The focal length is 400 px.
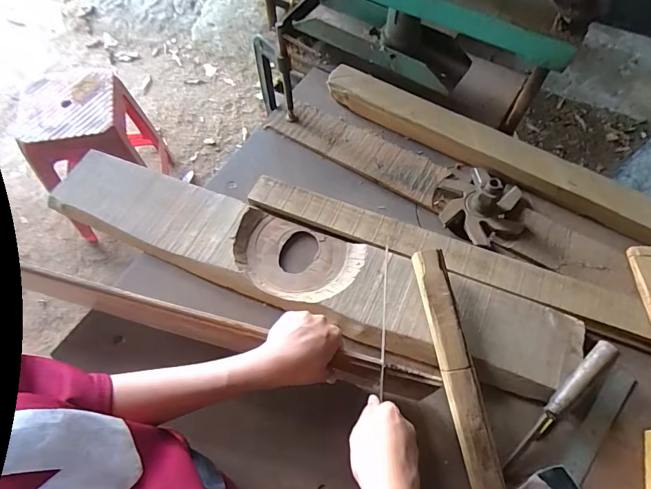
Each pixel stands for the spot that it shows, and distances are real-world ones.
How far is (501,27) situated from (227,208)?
510 mm

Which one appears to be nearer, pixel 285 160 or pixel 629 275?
pixel 629 275

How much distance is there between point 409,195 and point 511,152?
0.628 ft

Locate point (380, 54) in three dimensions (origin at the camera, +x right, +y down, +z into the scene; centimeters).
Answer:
(10.1, -35.0, 74.3)

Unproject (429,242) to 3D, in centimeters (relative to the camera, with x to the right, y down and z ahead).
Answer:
(16.2, -0.4, 63.2)

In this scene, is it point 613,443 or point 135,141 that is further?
point 135,141

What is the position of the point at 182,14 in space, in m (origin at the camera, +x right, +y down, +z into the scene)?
(-0.686, -1.106, 1.939)

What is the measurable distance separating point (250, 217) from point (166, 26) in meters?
1.728

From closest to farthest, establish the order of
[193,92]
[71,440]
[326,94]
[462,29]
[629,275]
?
[71,440]
[629,275]
[462,29]
[326,94]
[193,92]

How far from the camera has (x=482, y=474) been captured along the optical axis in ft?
1.547

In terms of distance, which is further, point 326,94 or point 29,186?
point 29,186

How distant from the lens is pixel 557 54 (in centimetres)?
59.3

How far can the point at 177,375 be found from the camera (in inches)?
15.11

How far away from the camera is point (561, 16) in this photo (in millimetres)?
572

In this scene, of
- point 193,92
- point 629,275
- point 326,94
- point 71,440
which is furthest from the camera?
point 193,92

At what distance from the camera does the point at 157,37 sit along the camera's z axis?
192.0 cm

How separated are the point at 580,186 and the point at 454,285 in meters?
0.274

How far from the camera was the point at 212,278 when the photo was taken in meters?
0.616

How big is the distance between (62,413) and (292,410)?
1.078ft

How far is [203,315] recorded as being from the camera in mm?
460

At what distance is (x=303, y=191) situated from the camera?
2.221 feet

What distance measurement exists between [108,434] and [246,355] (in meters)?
0.142

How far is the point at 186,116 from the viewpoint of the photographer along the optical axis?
1771 mm
